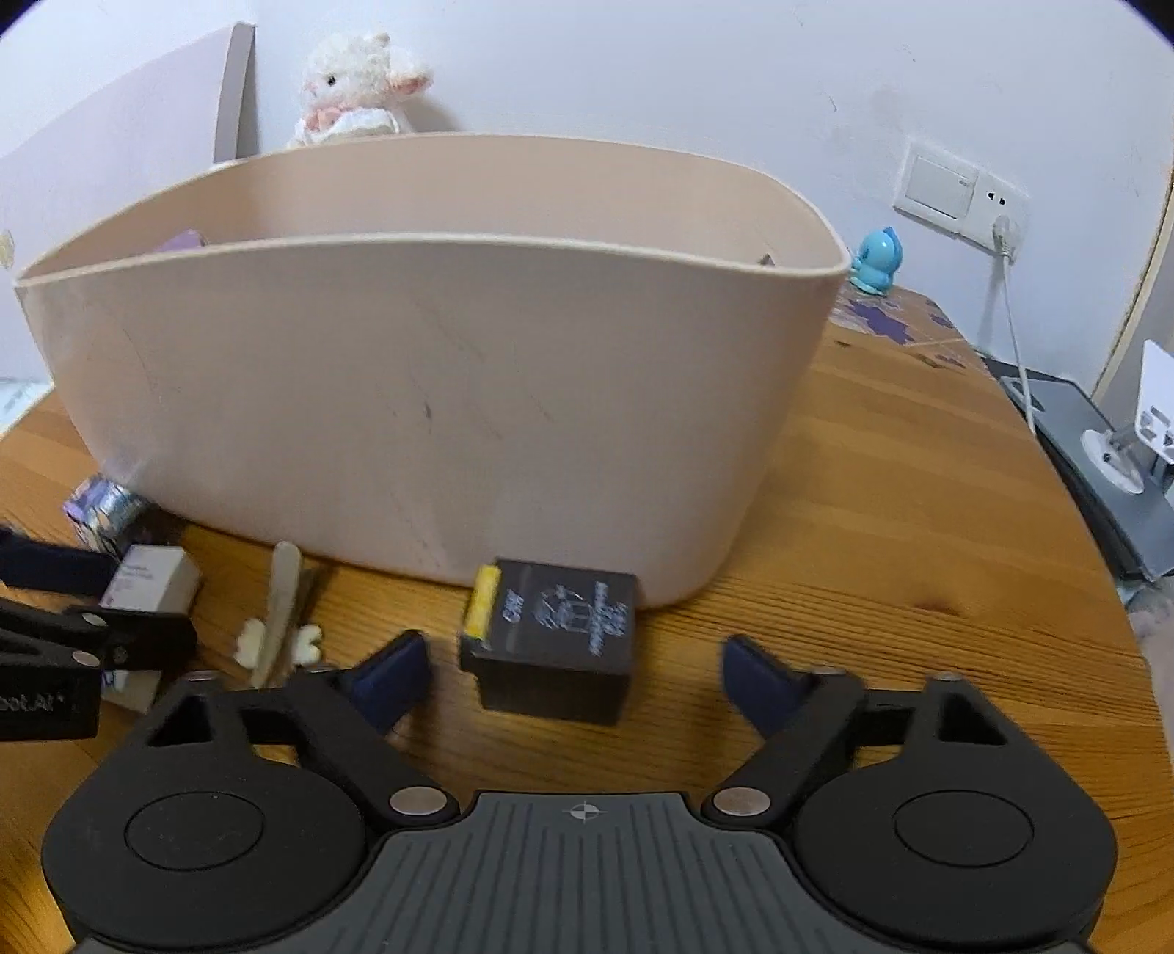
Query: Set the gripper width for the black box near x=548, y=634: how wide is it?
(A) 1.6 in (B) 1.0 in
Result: A
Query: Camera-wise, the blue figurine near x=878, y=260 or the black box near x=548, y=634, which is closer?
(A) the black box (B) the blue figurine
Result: A
